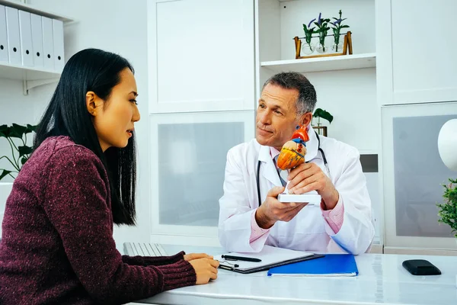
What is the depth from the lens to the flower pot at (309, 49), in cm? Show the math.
Edges: (301, 49), (315, 49)
Real span across the view ~ 7.5 cm
Apparent span = 315 - 301 = 14 px
Focal length ~ 510 px
Depth = focal length * real span / apparent span = 510 * 7.5 / 14 = 273.2 cm
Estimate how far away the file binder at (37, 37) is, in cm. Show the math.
Edges: (35, 14), (38, 68)
Real span across the view ~ 33.2 cm
Apparent span = sqrt((38 - 35)**2 + (68 - 14)**2) = 54 px
Depth = focal length * real span / apparent span = 510 * 33.2 / 54 = 313.6 cm
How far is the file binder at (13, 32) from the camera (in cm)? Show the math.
Edges: (11, 7), (15, 65)
Real span across the view ~ 33.5 cm
Apparent span = sqrt((15 - 11)**2 + (65 - 7)**2) = 58 px
Depth = focal length * real span / apparent span = 510 * 33.5 / 58 = 294.6 cm
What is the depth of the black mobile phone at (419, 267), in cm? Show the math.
Edges: (403, 267), (437, 267)
Real span across the view ~ 8.7 cm
Apparent span = 437 - 403 = 34 px
Depth = focal length * real span / apparent span = 510 * 8.7 / 34 = 130.5 cm
